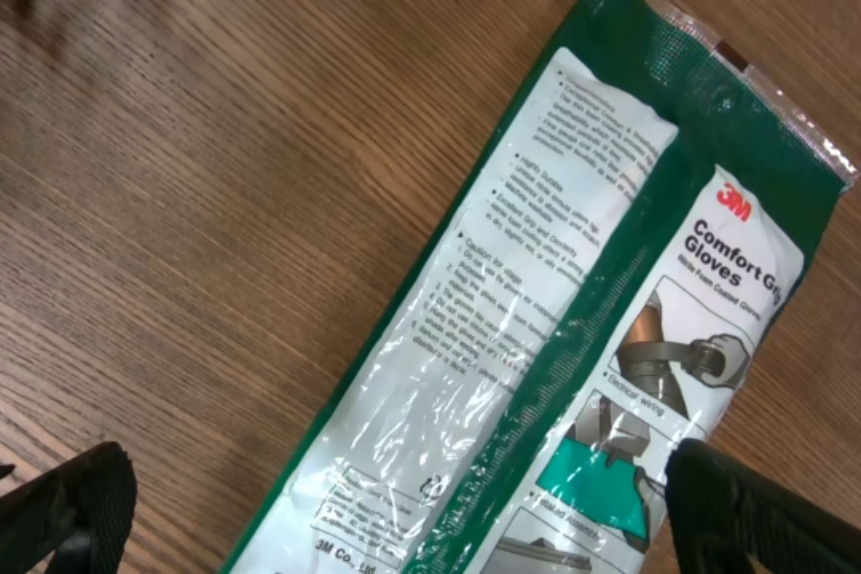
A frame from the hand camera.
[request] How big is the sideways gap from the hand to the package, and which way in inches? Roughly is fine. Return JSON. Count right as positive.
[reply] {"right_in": 3}
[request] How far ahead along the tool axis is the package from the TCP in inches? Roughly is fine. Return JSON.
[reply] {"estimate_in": 4}
